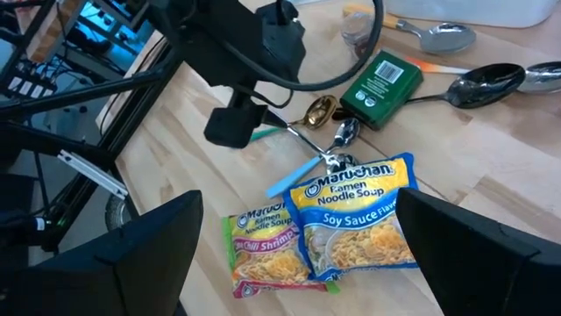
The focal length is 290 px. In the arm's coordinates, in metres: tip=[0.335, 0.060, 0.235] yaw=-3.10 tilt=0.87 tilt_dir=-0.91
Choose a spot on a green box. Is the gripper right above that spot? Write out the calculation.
Green box: at (379, 92)
Going straight down, the gripper lands at: (421, 232)
Error right in the picture ≈ -0.017 m
Error up in the picture ≈ 0.157 m
Picture right, in the arm's axes = (cos(yaw), sin(yaw)) = (cos(-3.10), sin(-3.10)) = (-0.999, -0.042)
Picture up, in the arm's axes = (-sin(yaw), cos(yaw)) = (0.042, -0.999)
Move = error right · picture right + error up · picture up = -0.017 · (-0.999, -0.042) + 0.157 · (0.042, -0.999) = (0.024, -0.156) m
Goal = tip + move = (0.335, 0.060) + (0.024, -0.156) = (0.359, -0.096) m
Distance to move = √(0.024² + (-0.156)²) = 0.158 m
Lined up (within 0.02 m)? 0.158 ≥ 0.02, so no
